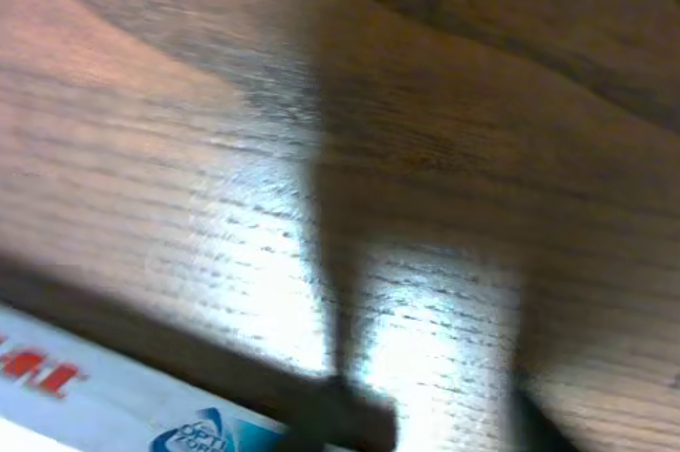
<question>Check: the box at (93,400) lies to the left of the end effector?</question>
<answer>Yes</answer>
